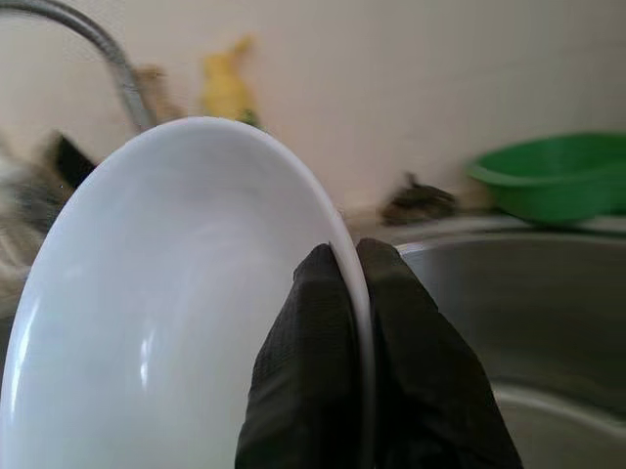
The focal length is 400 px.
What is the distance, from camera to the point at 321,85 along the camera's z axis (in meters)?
0.39

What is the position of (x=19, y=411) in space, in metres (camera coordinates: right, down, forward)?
(-0.103, 0.066, 0.140)

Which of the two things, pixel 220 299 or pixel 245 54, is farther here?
pixel 245 54

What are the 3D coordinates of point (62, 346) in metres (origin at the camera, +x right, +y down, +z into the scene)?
(-0.093, 0.045, 0.148)

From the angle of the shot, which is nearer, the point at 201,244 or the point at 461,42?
the point at 201,244

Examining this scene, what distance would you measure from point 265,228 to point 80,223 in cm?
6.9

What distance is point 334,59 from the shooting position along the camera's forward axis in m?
0.38

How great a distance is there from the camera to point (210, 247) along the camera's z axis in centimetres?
14.6

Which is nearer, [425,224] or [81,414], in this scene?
[81,414]

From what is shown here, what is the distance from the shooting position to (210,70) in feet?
1.17

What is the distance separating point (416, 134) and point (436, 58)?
2.82 inches

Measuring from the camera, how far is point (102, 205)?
141mm

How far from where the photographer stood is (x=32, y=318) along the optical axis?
0.14 metres

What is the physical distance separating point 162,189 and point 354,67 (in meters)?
0.29

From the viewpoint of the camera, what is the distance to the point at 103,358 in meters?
0.15

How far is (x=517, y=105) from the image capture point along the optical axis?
0.38 m

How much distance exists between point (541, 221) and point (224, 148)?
296 mm

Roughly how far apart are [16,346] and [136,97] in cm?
21.4

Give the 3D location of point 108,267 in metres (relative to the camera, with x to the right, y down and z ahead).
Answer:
(-0.077, 0.015, 0.149)

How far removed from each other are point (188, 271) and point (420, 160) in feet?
1.03

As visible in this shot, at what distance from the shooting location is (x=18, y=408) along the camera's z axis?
0.14 m
